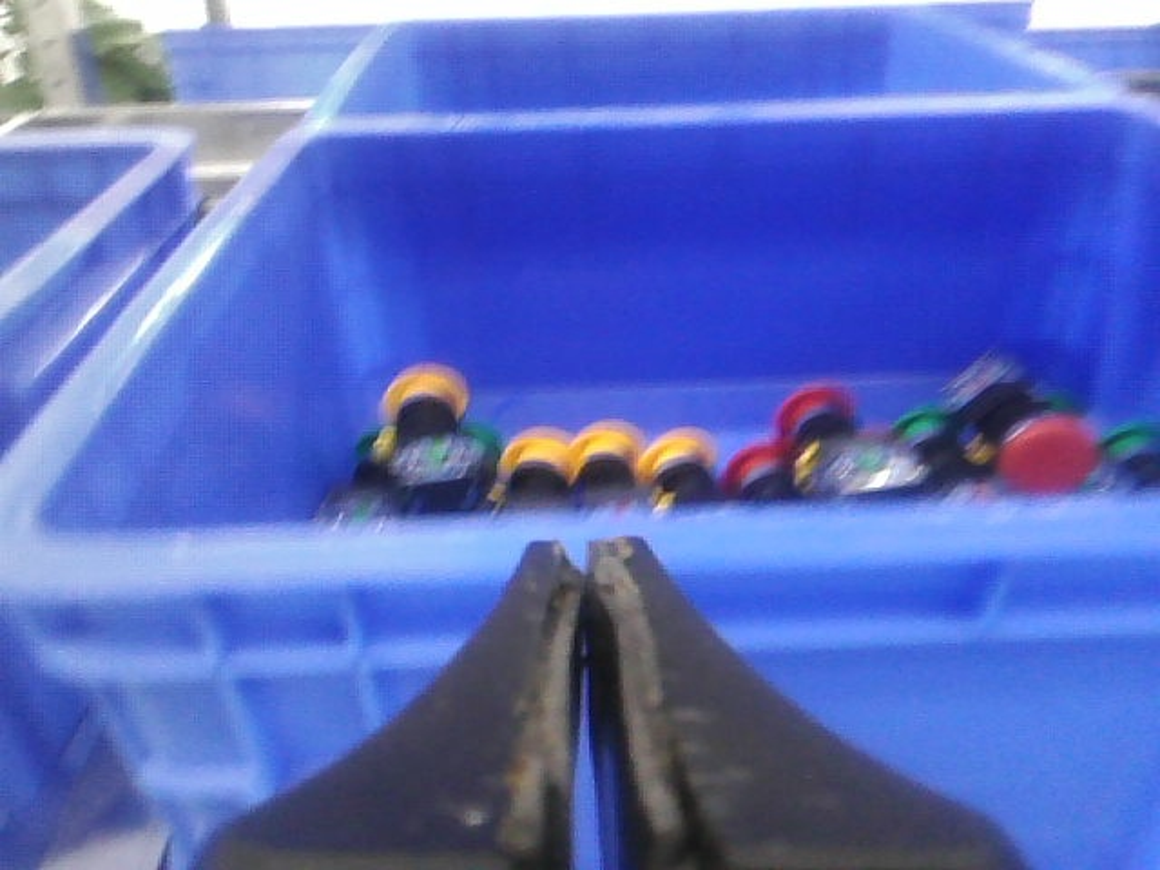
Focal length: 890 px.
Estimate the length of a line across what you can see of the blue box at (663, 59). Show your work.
Physical size ~ 41.9 cm
Endpoints: (342, 70), (1017, 48)
Apparent size = sqrt((1017 - 342)**2 + (70 - 48)**2) = 675 px
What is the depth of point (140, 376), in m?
0.246
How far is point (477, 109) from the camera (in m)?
0.747
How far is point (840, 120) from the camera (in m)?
0.438
